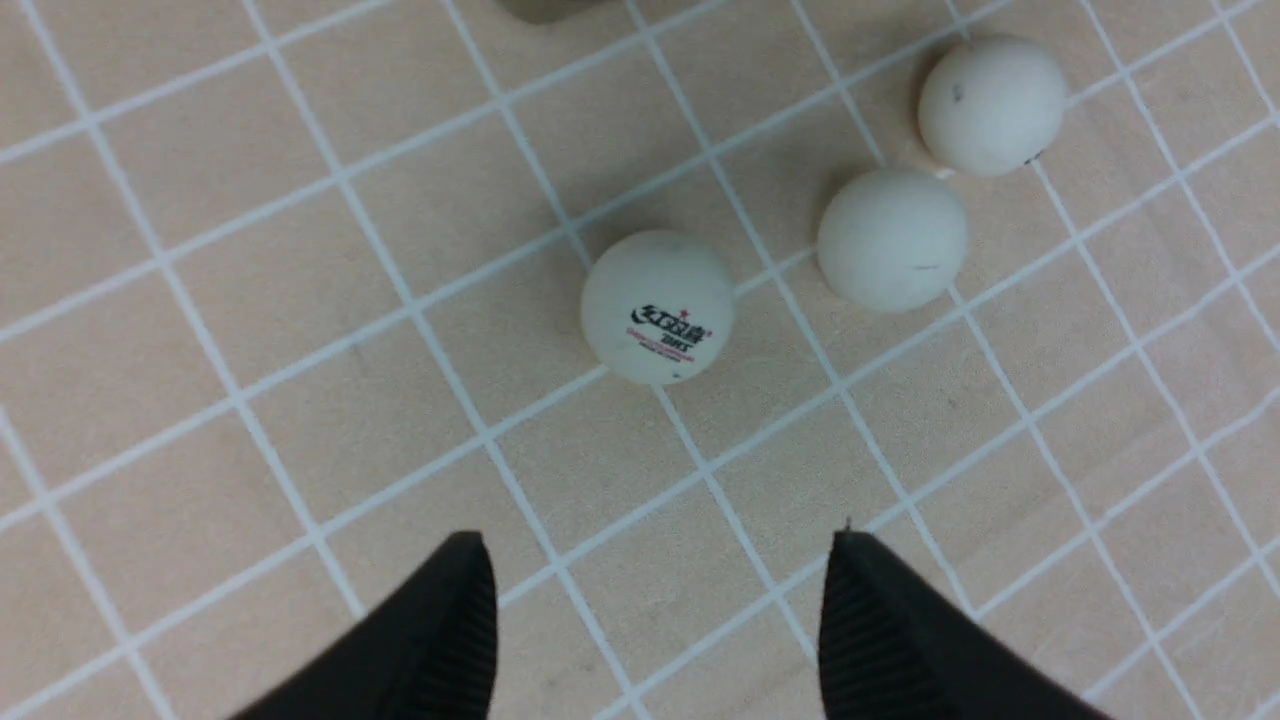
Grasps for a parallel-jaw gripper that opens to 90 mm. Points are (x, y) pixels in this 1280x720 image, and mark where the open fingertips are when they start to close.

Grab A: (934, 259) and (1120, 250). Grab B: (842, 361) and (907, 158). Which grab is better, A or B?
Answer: B

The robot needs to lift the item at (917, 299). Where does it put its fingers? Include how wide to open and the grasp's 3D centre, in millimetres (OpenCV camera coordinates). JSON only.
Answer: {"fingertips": [[813, 160], [920, 346]], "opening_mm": 60, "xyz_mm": [63, -33, 255]}

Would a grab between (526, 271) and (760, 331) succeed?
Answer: Yes

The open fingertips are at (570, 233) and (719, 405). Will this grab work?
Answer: Yes

